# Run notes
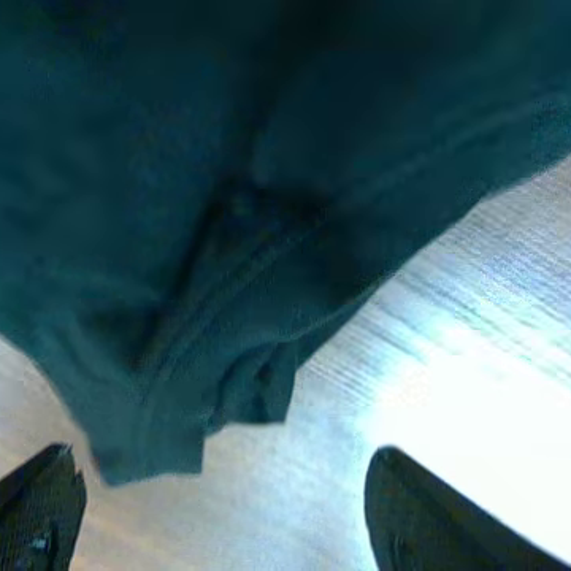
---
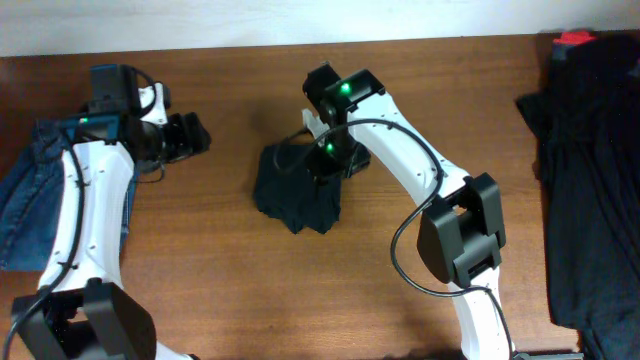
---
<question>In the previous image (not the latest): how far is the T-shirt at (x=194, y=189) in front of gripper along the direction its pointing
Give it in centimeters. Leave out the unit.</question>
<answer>8.1</answer>
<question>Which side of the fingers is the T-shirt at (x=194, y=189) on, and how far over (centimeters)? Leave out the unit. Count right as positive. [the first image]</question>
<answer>-0.9</answer>
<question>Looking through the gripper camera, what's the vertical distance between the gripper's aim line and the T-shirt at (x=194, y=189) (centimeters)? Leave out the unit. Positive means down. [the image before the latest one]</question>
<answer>-3.2</answer>
